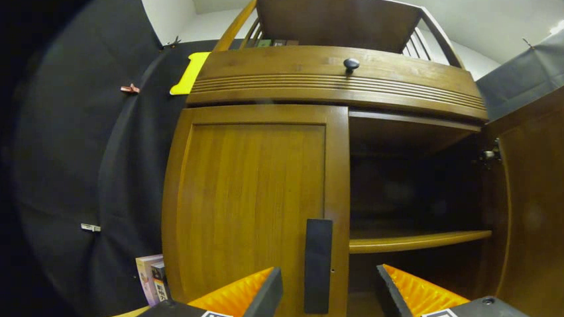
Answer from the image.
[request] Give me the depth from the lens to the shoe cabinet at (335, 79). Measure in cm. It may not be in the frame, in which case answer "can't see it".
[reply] 31.3
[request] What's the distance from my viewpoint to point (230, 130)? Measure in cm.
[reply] 30.8
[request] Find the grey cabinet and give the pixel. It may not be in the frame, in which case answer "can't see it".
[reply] can't see it
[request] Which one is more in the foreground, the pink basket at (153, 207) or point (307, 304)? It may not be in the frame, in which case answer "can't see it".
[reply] can't see it
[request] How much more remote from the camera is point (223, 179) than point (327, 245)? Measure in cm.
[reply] 7.5
